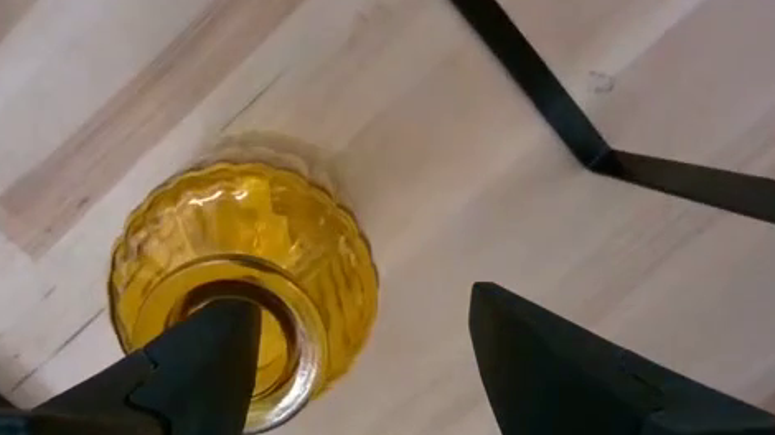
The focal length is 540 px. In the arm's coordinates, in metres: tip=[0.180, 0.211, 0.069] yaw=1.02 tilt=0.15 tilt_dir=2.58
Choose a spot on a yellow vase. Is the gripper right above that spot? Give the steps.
Yellow vase: at (243, 284)
Going straight down, the gripper lands at: (354, 221)
Offset right in the picture ≈ -0.026 m
Offset up in the picture ≈ 0.005 m (measured parallel to the ground, though from here the point appears below the landing spot)
Picture right, in the arm's axes = (cos(yaw), sin(yaw)) = (cos(1.02), sin(1.02)) = (0.523, 0.852)
Picture up, in the arm's axes = (-sin(yaw), cos(yaw)) = (-0.852, 0.523)
Move = offset right · picture right + offset up · picture up = -0.026 · (0.523, 0.852) + 0.005 · (-0.852, 0.523) = (-0.018, -0.020) m
New position = tip + move = (0.180, 0.211) + (-0.018, -0.020) = (0.162, 0.191) m
Distance to move = √((-0.018)² + (-0.020)²) = 0.027 m
Lined up (within 0.02 m)? 0.027 ≥ 0.02, so no
